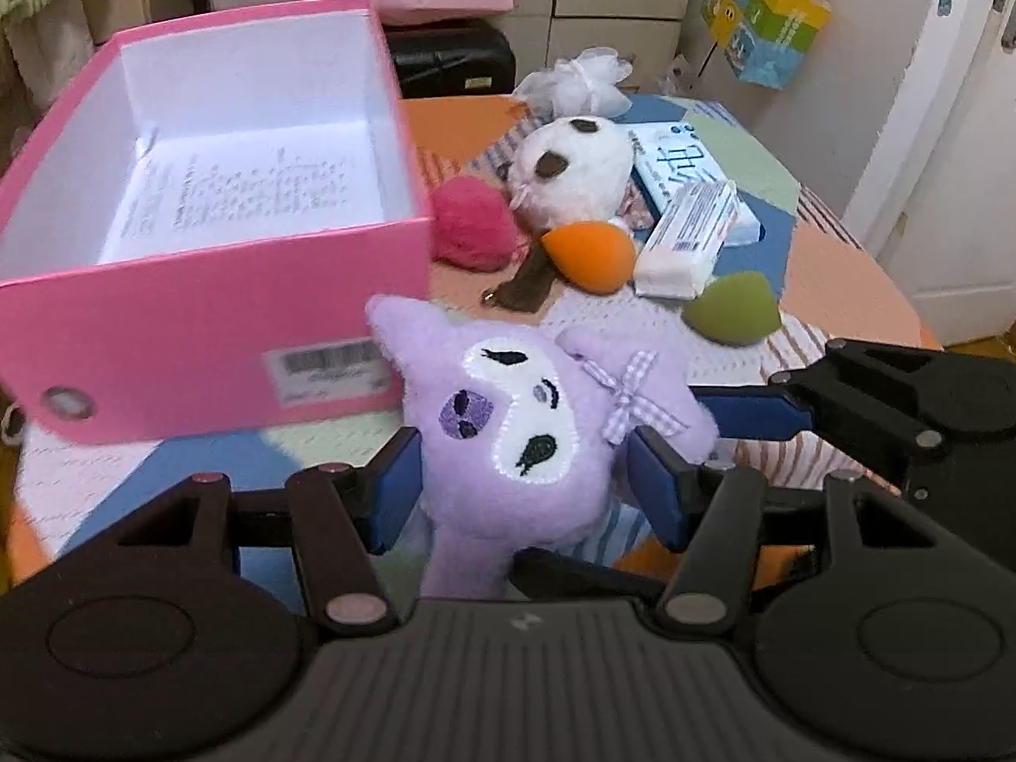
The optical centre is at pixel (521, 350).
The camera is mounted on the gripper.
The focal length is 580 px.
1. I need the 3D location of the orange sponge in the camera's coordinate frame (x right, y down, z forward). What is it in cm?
[4.0, -2.8, 32.0]
